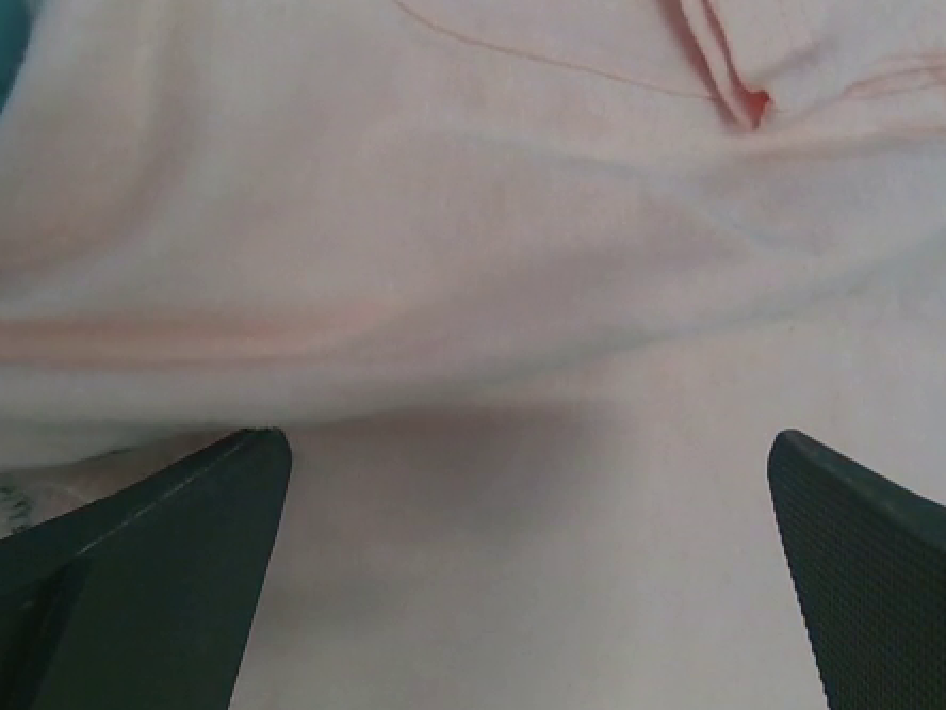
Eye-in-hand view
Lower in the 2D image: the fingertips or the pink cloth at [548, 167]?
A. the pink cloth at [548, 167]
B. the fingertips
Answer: B. the fingertips
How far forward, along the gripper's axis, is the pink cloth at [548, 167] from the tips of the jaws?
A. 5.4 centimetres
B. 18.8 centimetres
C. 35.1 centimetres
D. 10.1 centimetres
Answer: A. 5.4 centimetres
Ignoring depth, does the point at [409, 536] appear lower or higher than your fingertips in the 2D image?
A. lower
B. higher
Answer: A. lower
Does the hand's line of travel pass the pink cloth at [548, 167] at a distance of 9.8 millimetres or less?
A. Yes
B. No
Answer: B. No
